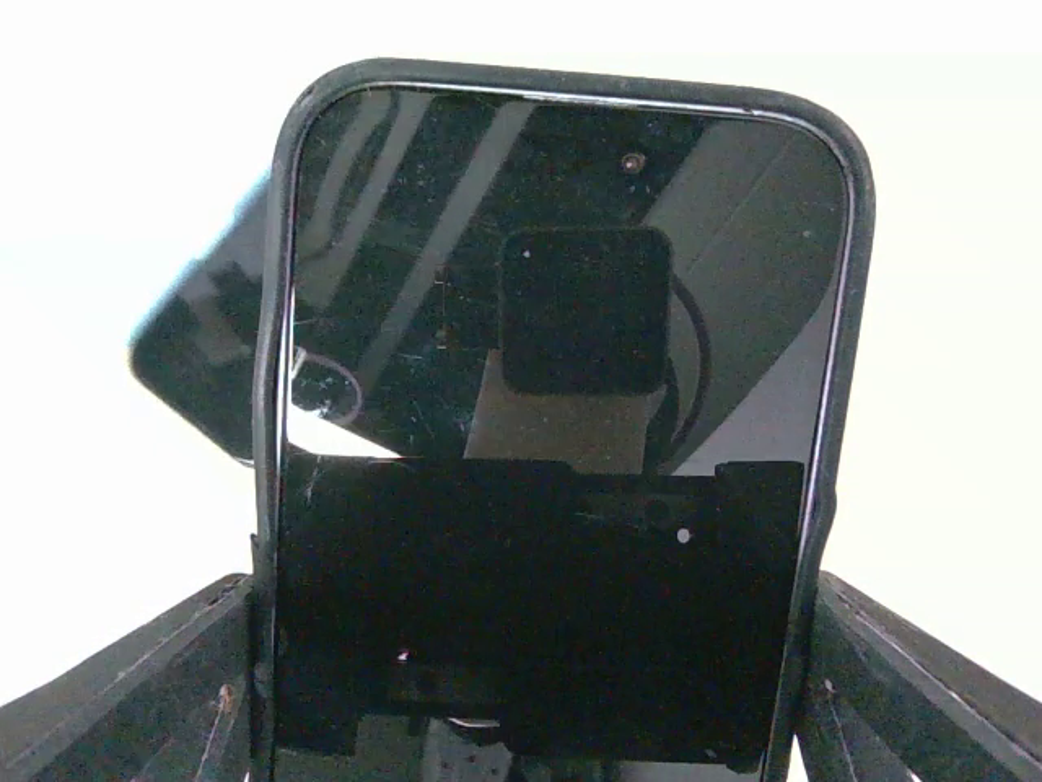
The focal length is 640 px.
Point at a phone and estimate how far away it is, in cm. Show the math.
Pixel: (565, 294)
Edges: (255, 413), (838, 457)
Size in the image = √((838 − 255)² + (457 − 413)²) = 585 px
Real size ≈ 7.6 cm
Distance = focal length × real size / size in the image = 640 × 7.6 / 585 = 8.3 cm
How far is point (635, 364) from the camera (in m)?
0.081
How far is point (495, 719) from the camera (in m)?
0.085
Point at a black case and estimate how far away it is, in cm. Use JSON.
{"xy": [725, 101], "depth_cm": 7.6}
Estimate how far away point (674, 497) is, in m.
0.082
